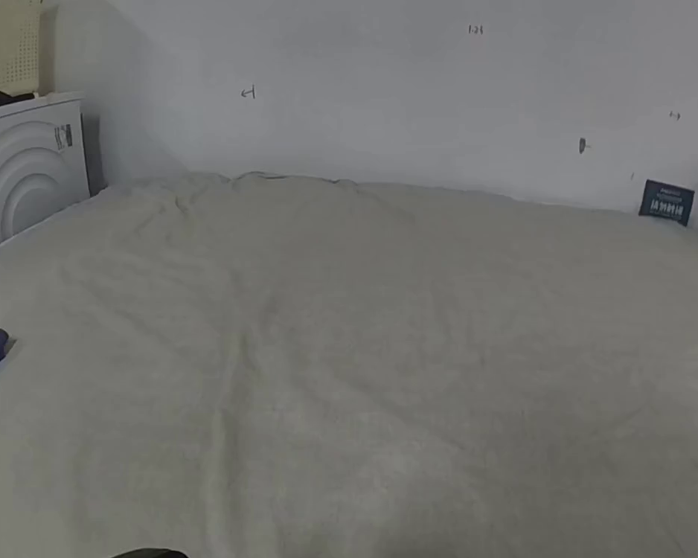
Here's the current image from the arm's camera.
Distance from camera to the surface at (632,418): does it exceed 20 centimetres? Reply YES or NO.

YES

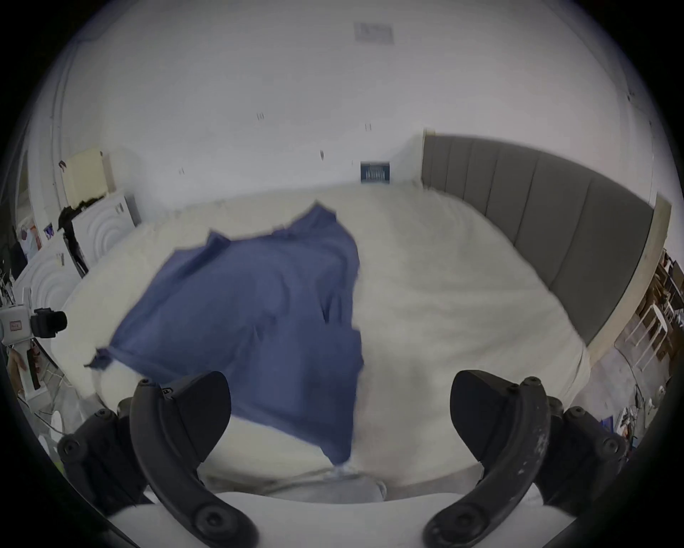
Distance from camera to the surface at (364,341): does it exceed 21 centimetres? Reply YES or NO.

YES

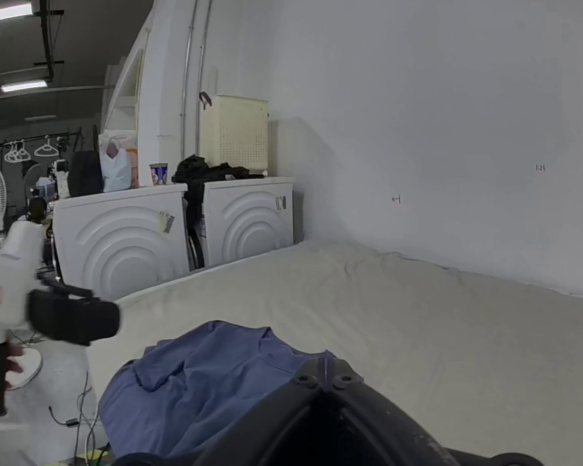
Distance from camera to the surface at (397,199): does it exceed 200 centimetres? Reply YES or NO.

NO

